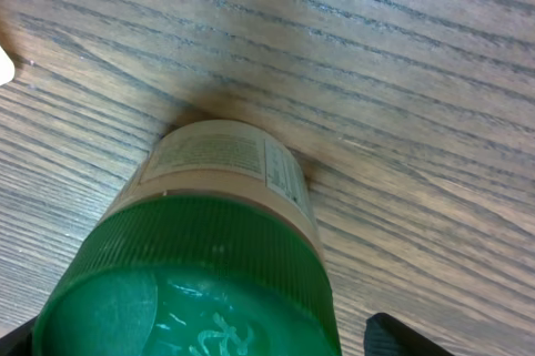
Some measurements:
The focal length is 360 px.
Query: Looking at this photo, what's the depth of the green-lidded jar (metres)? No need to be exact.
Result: 0.07
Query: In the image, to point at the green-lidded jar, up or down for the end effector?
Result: up
